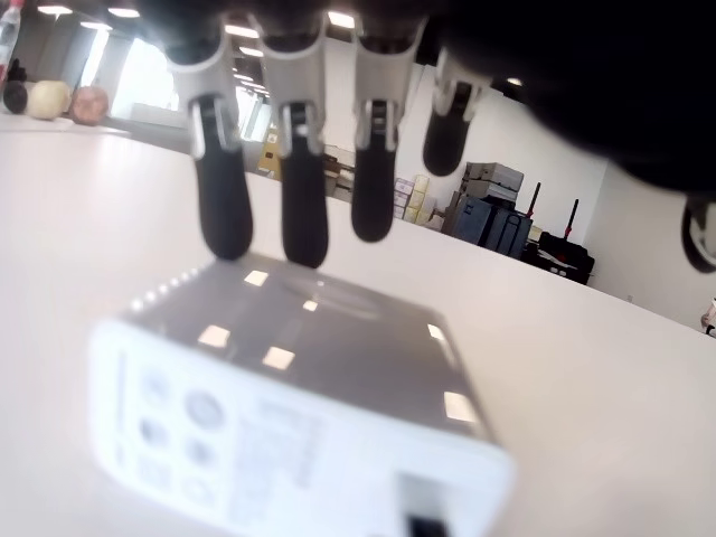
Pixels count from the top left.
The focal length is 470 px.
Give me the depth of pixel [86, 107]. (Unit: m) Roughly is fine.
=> 0.62 m
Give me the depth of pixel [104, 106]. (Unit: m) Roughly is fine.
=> 0.65 m
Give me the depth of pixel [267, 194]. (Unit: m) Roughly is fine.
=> 0.49 m
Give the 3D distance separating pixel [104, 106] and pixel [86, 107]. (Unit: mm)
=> 37 mm
